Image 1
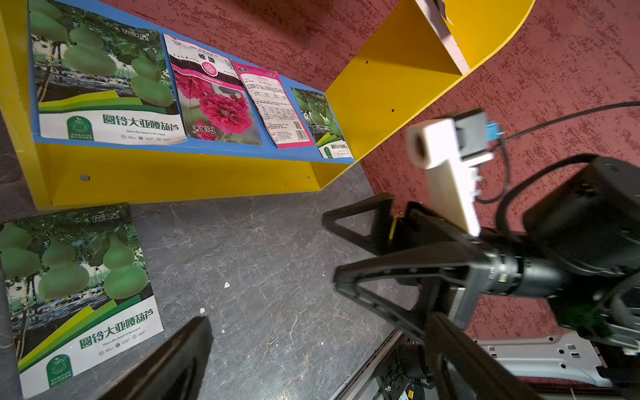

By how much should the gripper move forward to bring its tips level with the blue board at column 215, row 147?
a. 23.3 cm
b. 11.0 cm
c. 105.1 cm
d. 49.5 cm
a.

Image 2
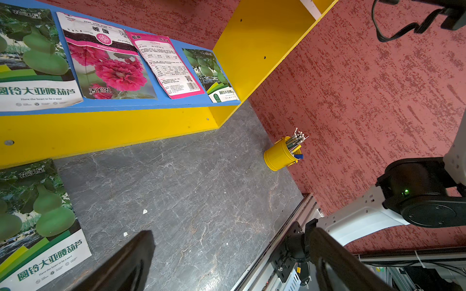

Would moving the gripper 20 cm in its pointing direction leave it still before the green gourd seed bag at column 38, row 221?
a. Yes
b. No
b.

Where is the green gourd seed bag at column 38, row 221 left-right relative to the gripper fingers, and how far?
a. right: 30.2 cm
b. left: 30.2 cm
b.

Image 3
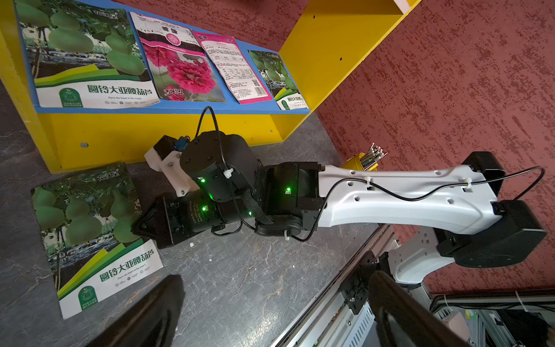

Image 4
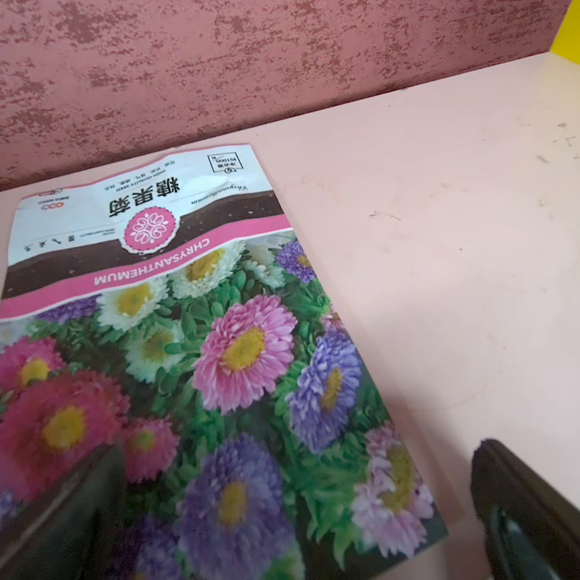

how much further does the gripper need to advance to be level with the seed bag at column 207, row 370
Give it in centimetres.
2.4 cm

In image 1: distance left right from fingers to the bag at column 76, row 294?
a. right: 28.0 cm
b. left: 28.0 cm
b.

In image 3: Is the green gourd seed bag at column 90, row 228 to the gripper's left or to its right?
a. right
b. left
b.

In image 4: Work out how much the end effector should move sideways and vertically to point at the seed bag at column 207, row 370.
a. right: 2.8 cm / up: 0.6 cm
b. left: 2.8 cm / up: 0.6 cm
b.

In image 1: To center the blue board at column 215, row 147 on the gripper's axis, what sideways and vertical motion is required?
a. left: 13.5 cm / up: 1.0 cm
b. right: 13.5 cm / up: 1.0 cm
a.

